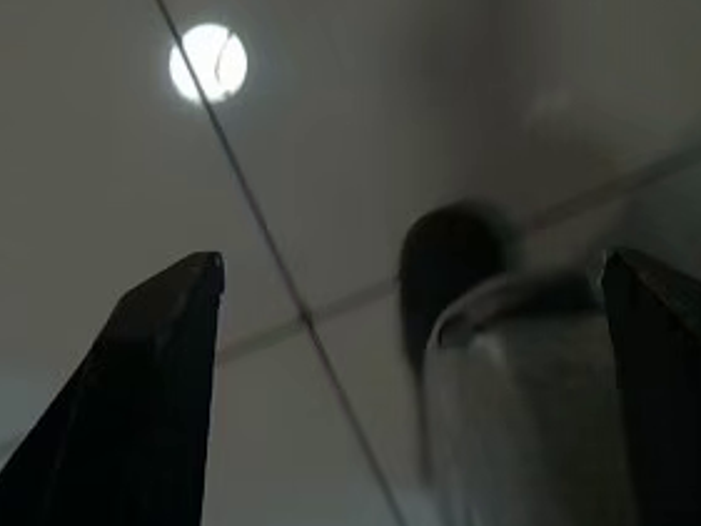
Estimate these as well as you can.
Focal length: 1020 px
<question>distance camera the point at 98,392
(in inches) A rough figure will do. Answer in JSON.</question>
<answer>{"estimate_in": 3}</answer>
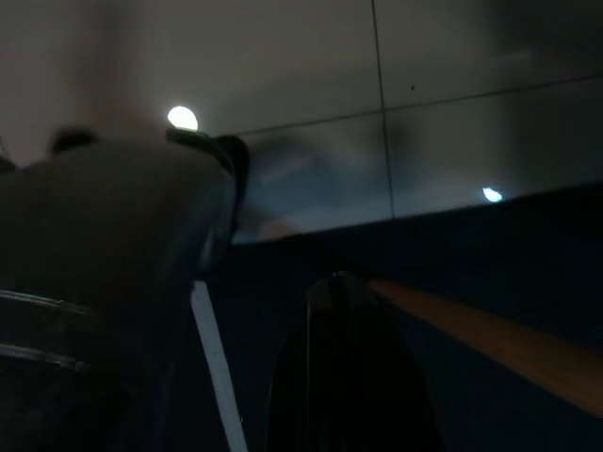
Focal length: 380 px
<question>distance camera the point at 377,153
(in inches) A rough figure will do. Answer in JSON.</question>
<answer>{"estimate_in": 24}</answer>
